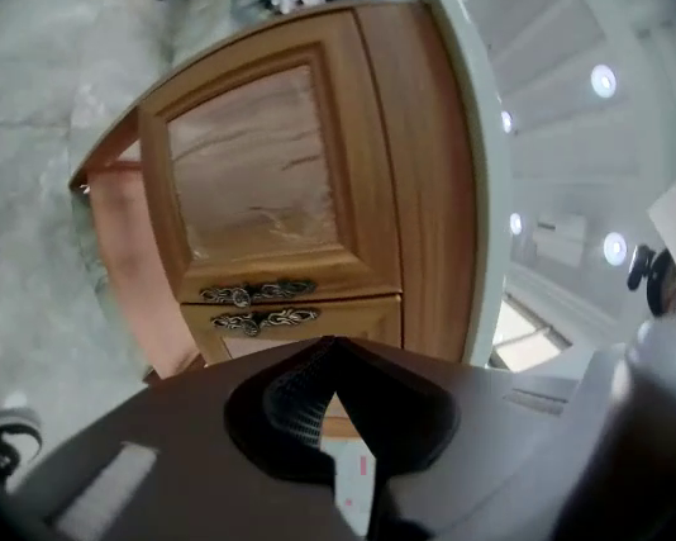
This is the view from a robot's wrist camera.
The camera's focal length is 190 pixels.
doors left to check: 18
> What's the z-distance of the surface at (475, 276) from the camera?
146 mm
> Relative to the camera, is the surface at (255, 254) nearer than the surface at (308, 183)?
no
> How far from the camera would you say the wooden cabinet door @ (257, 170) is?
143 mm
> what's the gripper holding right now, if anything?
nothing that i can see
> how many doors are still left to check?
18 doors
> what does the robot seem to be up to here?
maybe opening or closing a cabinet
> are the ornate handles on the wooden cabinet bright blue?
no, the ornate handles are a dark metallic color.
